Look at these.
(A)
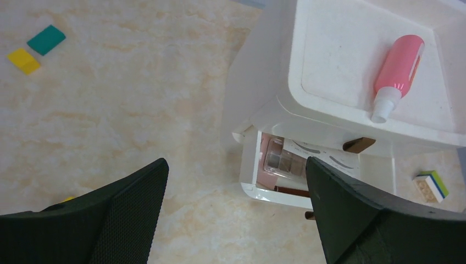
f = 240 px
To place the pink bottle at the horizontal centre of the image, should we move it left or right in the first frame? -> left
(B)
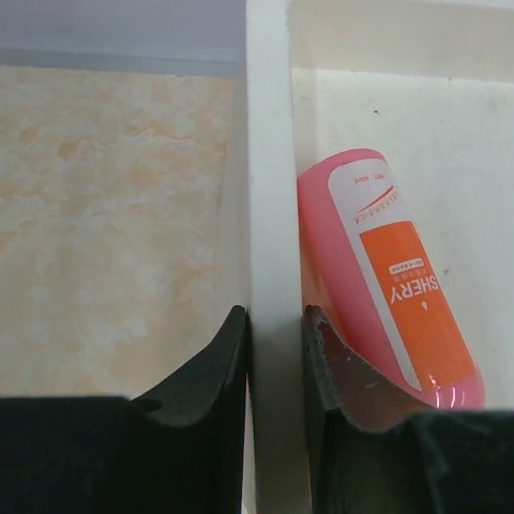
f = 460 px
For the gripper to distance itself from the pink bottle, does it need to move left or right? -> left
